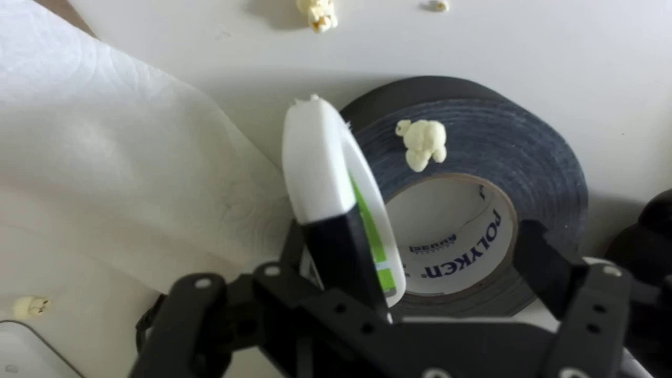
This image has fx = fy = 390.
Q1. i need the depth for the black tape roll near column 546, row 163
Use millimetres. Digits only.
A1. 186

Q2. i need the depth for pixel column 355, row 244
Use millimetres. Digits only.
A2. 133

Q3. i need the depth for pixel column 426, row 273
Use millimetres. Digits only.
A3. 239

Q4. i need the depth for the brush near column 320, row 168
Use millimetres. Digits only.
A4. 130

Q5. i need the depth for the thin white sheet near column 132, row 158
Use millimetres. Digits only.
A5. 210

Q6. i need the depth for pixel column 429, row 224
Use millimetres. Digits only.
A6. 254

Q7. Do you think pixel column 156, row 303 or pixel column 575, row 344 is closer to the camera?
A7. pixel column 575, row 344

